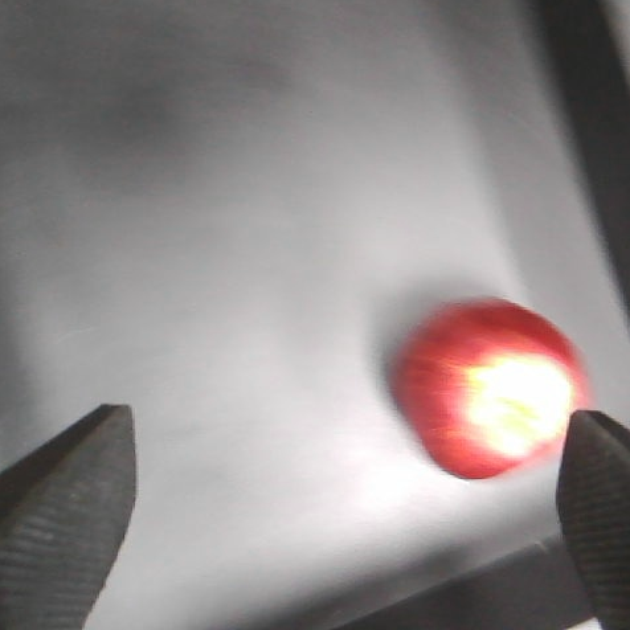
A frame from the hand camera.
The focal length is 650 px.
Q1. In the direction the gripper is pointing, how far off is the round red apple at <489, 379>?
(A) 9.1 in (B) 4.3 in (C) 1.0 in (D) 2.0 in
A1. B

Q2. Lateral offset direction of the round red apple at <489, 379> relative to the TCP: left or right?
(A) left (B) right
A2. B

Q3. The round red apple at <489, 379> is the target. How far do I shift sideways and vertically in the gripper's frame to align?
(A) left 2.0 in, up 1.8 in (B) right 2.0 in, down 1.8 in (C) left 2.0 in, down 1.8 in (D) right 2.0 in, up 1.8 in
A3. B

